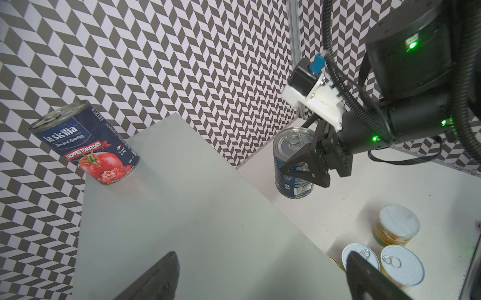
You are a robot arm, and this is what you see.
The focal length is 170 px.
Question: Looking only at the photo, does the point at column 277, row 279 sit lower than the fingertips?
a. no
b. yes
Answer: b

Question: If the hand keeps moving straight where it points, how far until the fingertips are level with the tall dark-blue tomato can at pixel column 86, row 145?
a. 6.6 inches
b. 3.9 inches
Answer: a

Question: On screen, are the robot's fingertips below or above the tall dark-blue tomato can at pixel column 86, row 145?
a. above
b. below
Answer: b

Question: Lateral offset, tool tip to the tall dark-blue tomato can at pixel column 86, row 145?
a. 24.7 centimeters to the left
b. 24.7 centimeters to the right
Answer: a

